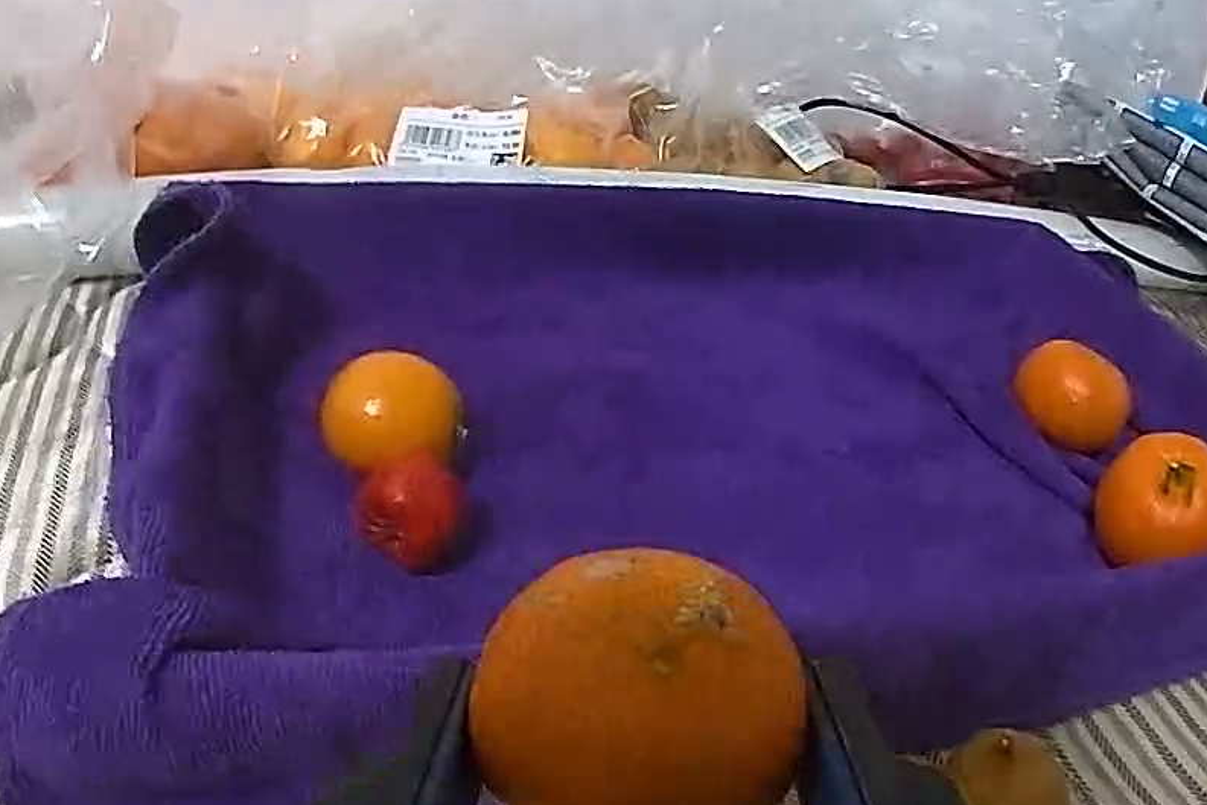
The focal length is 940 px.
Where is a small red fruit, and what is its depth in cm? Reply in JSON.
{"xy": [410, 504], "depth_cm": 19.5}
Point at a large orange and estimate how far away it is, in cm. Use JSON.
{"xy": [638, 682], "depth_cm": 9.6}
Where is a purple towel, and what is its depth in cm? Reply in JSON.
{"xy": [773, 387], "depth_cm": 29.0}
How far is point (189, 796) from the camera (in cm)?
13.3
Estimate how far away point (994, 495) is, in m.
0.26
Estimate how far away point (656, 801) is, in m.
0.09
